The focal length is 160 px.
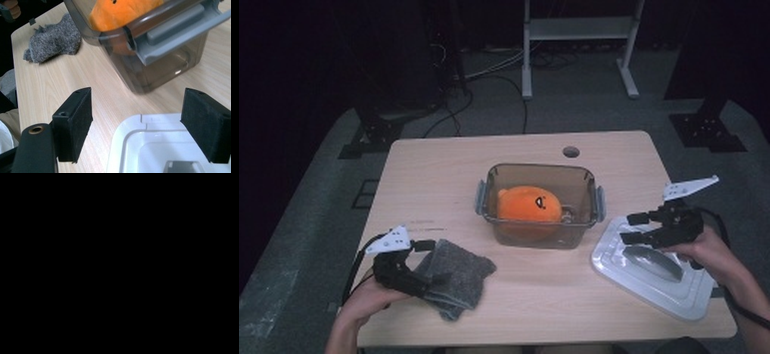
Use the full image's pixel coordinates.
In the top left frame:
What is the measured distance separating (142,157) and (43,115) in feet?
0.641

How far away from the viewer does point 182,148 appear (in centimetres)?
16.2

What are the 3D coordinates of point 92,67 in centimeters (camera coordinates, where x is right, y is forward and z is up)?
(-4.6, 31.5, 3.8)

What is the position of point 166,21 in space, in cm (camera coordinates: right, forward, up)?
(4.5, 13.7, 5.8)

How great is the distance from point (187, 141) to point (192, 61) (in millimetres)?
114

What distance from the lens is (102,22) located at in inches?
9.01

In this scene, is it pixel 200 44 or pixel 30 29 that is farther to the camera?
pixel 30 29

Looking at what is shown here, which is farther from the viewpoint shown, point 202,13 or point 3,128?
point 3,128

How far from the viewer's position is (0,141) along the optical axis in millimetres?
359

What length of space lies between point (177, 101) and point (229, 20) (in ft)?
0.608

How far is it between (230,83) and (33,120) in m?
0.318

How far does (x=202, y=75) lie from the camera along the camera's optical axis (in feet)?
0.733

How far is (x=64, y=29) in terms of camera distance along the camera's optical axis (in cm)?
39.0

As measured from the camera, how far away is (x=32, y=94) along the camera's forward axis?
12.91 inches

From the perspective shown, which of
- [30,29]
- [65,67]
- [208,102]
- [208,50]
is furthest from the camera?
[30,29]

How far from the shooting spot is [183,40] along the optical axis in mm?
127

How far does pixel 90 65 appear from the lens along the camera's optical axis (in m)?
0.320
